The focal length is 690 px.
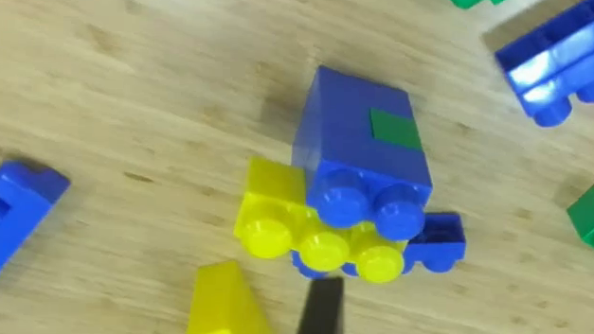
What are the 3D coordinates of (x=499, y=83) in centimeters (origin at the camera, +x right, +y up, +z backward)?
(13.6, 5.7, -45.9)

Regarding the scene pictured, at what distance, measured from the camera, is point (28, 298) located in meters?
0.562

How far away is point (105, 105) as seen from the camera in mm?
475

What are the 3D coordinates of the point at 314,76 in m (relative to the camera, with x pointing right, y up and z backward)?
(0.012, 0.058, -0.456)

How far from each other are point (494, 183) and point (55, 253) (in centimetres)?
32.5

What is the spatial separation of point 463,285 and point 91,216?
0.938 ft

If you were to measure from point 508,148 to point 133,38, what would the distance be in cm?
25.7

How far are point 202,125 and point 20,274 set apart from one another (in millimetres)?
190

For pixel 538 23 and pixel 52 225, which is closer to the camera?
pixel 538 23

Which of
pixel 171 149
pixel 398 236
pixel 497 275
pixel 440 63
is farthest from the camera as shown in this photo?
pixel 497 275

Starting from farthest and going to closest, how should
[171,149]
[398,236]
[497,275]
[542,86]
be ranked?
[497,275] → [171,149] → [542,86] → [398,236]

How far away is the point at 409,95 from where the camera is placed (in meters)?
0.464

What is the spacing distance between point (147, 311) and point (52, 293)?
0.069 meters

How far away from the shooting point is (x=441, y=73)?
17.95 inches

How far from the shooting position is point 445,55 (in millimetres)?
450

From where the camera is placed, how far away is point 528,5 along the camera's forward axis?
1.413ft

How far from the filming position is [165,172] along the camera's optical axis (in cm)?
50.1

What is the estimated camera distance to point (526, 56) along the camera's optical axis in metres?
0.426

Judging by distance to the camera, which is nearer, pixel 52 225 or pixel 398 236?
pixel 398 236

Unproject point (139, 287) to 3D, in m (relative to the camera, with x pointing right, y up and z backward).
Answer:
(-0.118, -0.093, -0.555)

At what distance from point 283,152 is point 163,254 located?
125mm

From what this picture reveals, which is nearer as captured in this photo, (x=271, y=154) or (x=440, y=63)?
(x=440, y=63)

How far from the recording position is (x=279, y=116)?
475mm
